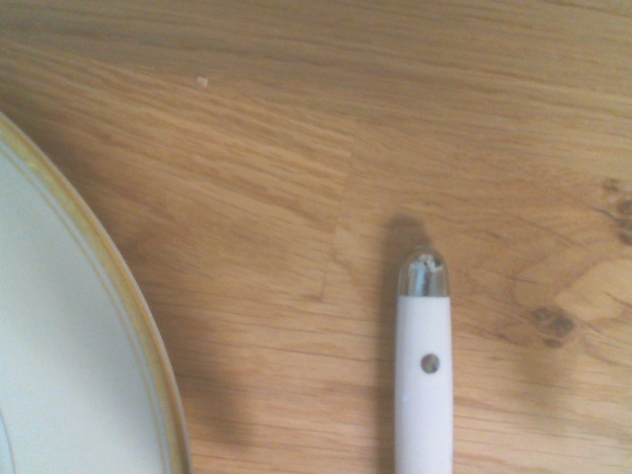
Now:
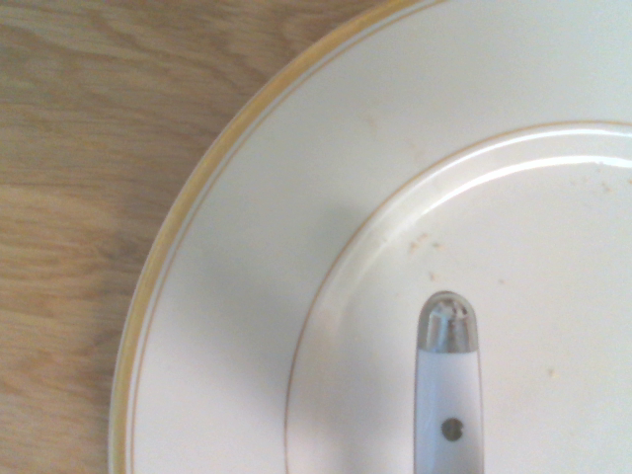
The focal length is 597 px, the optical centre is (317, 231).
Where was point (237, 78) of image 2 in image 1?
out of view
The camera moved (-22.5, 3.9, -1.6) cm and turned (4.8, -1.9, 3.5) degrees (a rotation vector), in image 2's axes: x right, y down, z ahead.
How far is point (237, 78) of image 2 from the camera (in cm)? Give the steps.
Match in image 1: out of view, so can't triangulate
Depth by eye ≈ 16.8 cm
